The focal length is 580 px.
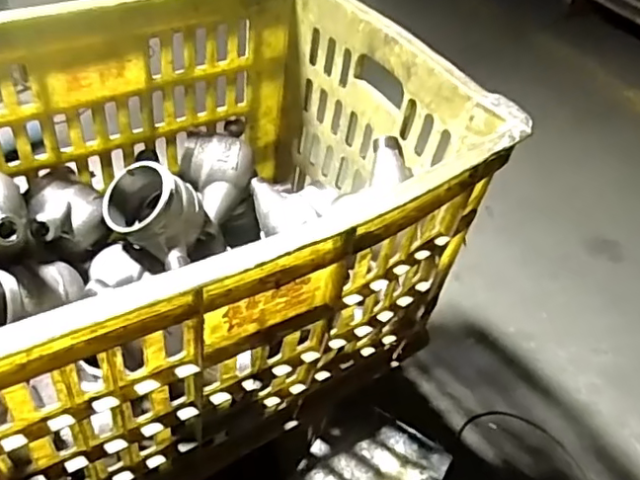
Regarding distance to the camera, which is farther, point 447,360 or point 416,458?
point 447,360

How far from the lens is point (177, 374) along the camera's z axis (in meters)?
0.38

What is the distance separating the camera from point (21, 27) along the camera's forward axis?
505mm

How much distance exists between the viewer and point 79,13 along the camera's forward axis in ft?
1.75

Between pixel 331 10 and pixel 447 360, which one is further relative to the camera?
pixel 447 360

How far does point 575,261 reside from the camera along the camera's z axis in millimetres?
1209

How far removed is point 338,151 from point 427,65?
0.19 meters

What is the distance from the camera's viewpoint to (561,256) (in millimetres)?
1218

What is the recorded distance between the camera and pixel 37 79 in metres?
0.54

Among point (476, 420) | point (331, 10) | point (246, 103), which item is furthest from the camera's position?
point (476, 420)

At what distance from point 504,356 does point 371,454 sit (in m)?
0.52

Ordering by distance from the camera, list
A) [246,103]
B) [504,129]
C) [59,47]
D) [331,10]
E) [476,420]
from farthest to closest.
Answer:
[476,420]
[246,103]
[331,10]
[59,47]
[504,129]

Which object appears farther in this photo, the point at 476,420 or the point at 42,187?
the point at 476,420

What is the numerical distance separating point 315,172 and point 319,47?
158mm

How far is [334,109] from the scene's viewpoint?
2.212 feet

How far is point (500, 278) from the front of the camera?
1.22 metres

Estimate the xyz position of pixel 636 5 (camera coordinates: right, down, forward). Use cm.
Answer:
(109.1, -81.1, 207.0)

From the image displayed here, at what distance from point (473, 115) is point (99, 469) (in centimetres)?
41.4

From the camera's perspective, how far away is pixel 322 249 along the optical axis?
38.5 centimetres

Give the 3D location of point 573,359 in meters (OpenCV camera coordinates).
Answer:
(0.439, 0.207, 1.035)

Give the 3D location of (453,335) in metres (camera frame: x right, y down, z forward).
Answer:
(0.231, 0.165, 1.019)

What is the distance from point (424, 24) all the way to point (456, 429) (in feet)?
4.85

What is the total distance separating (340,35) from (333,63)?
3.6 cm
